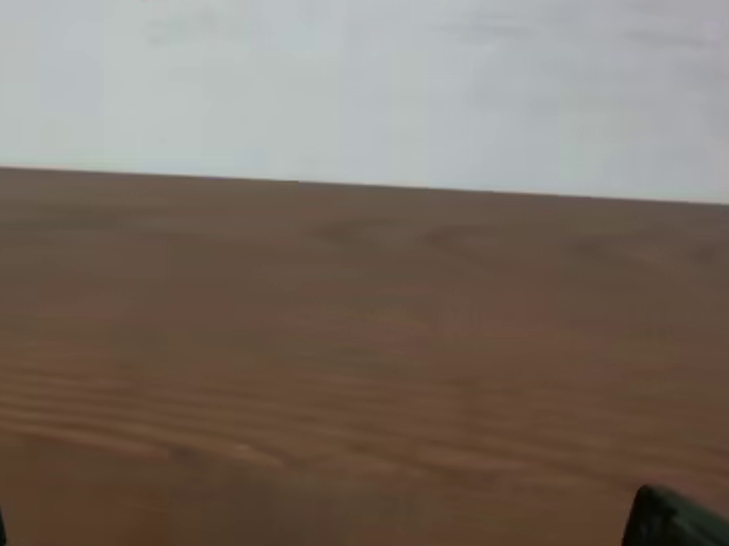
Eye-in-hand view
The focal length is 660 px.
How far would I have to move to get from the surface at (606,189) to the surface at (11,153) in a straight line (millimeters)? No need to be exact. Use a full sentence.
Going straight from the surface at (606,189) to the surface at (11,153) covers 563 millimeters.
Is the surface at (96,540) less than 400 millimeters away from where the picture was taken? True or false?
True
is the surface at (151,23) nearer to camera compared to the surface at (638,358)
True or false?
False
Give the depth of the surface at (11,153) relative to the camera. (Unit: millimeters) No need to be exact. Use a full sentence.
The estimated depth of the surface at (11,153) from the camera is 614 millimeters.
